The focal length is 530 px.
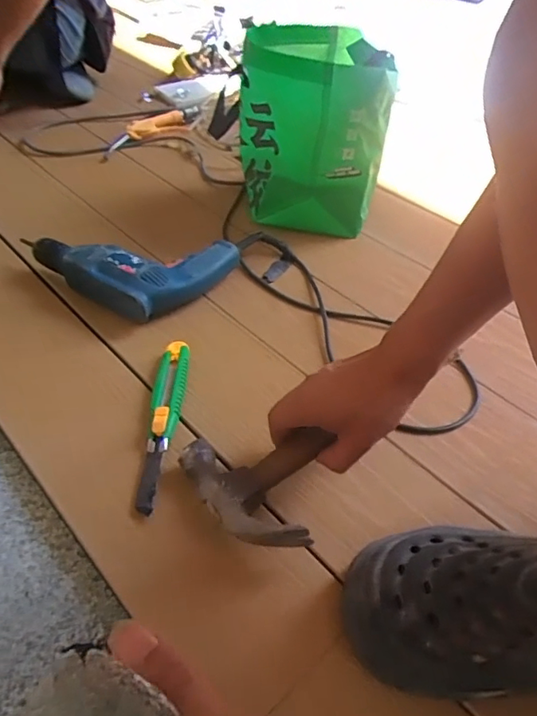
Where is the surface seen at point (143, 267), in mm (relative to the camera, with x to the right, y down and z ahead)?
(-156, -113, 667)

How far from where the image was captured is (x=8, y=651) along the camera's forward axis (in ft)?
1.42

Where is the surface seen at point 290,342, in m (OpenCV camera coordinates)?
(0.028, -0.020, 0.678)

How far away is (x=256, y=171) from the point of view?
83.8 centimetres

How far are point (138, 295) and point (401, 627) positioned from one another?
1.511 feet

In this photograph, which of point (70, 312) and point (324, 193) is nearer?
point (70, 312)

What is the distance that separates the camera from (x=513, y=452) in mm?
556

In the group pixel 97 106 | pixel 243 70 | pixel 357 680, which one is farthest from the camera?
pixel 97 106

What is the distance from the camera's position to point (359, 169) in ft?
2.51

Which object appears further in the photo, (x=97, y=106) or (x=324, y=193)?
(x=97, y=106)

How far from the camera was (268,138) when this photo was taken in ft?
2.62

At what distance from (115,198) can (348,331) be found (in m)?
0.48

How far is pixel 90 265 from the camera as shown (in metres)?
0.67

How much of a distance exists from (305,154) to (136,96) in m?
0.66

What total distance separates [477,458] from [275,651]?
0.28 meters

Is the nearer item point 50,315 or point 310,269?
point 50,315

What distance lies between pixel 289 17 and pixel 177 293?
1.88 meters

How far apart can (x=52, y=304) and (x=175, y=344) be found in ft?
0.65

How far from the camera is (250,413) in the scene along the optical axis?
0.59 m

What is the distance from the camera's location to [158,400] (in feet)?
1.94

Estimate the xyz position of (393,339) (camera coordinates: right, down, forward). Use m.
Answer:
(0.107, -0.016, 0.457)

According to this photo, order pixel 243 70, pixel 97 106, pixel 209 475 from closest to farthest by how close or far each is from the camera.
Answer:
pixel 209 475
pixel 243 70
pixel 97 106

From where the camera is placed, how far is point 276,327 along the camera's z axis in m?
0.70
